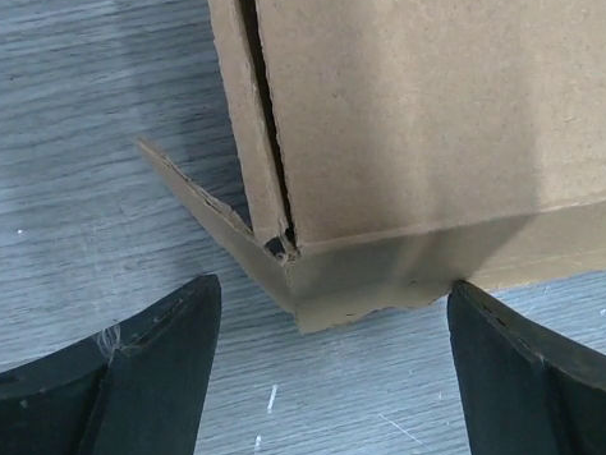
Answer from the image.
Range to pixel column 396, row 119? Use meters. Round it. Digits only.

0.09

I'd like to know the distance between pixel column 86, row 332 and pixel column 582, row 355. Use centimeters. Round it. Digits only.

14

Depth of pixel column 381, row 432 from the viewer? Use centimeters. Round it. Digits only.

18

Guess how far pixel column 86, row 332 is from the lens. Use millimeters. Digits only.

160

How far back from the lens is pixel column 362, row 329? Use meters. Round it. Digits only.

0.17

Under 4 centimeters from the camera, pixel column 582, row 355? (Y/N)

N

